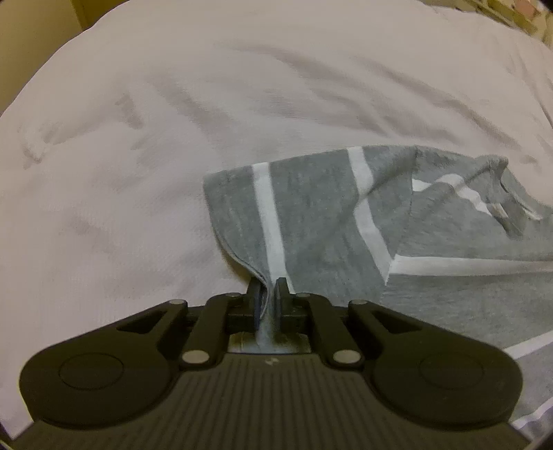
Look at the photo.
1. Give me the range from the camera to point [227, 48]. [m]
Estimated at 0.209 m.
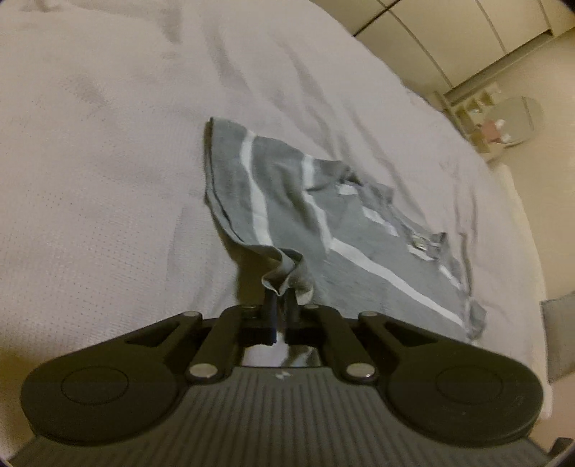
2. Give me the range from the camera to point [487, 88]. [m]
Estimated at 1.296 m.
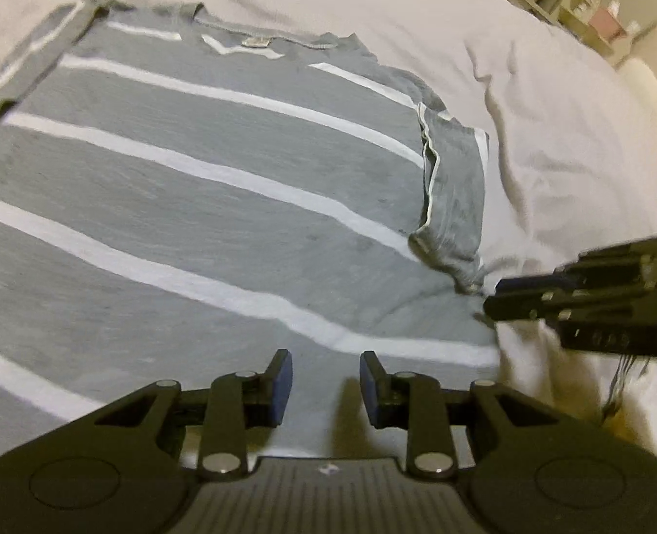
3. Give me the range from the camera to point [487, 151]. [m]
Estimated at 0.246 m.
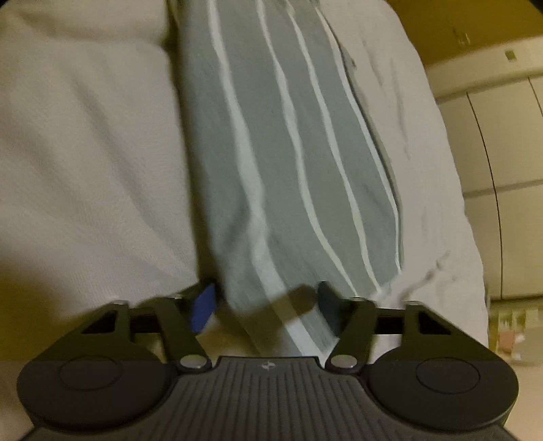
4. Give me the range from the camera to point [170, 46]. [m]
Estimated at 0.095 m.
